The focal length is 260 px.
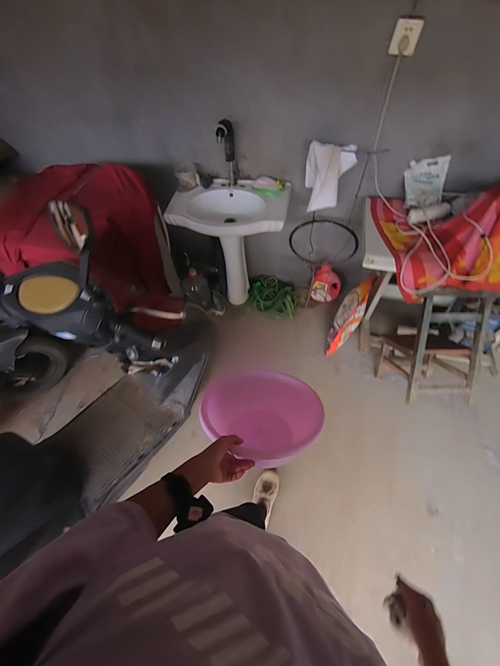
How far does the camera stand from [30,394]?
5.115 ft

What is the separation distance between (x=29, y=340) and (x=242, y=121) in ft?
5.216

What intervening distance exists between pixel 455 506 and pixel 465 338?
0.910 m

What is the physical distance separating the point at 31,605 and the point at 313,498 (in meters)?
1.305

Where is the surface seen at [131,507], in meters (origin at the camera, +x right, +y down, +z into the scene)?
(-0.175, 0.258, 0.389)

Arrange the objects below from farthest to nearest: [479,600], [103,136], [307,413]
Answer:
1. [103,136]
2. [479,600]
3. [307,413]

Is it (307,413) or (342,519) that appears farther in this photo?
(342,519)

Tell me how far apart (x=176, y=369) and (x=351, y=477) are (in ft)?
3.222

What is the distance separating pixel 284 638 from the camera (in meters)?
0.194

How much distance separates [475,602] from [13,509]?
1.713 metres

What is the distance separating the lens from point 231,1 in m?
1.059

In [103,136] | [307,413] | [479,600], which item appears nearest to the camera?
[307,413]

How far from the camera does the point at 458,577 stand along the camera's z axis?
1097mm

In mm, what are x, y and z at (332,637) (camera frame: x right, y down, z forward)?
(68, 251, 218)

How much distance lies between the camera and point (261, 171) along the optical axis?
56.31 inches

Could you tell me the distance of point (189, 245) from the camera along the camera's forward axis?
1.770 metres

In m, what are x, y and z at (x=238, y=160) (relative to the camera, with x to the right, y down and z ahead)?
(-0.063, -0.929, 1.418)

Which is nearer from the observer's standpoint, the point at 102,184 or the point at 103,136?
the point at 102,184

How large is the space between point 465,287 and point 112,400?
161.9 centimetres

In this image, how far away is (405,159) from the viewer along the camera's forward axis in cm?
126.0

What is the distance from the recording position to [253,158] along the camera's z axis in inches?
54.89

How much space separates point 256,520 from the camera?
0.800 m
